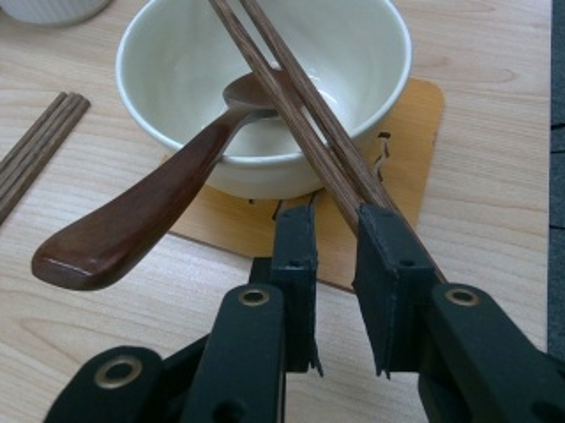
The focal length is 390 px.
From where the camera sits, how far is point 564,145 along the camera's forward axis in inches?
35.93

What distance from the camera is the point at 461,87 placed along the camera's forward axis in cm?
23.0

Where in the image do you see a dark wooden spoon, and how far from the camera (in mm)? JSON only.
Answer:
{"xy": [131, 219], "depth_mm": 87}

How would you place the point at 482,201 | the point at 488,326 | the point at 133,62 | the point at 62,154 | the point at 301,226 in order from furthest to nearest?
the point at 62,154
the point at 482,201
the point at 133,62
the point at 301,226
the point at 488,326

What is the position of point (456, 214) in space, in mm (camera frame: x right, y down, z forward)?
(89, 1, 191)

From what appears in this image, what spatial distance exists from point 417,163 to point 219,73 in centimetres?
11.8

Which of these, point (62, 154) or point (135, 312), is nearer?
point (135, 312)

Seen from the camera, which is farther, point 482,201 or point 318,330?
point 482,201

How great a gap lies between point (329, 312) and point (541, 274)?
0.333 feet

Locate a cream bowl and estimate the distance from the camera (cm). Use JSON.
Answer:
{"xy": [179, 89], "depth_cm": 19.4}

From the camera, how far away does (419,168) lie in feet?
0.665

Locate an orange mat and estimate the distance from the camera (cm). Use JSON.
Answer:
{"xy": [405, 150], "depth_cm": 20.8}

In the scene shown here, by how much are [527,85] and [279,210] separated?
0.570 ft

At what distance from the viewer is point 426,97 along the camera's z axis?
223 millimetres

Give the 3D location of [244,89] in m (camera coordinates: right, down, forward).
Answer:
(-0.018, -0.060, 0.187)

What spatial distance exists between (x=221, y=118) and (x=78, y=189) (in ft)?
0.385

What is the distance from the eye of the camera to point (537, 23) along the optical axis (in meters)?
0.253

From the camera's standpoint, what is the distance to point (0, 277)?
0.637 ft

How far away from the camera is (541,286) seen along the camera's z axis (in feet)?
0.561

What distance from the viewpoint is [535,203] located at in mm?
191
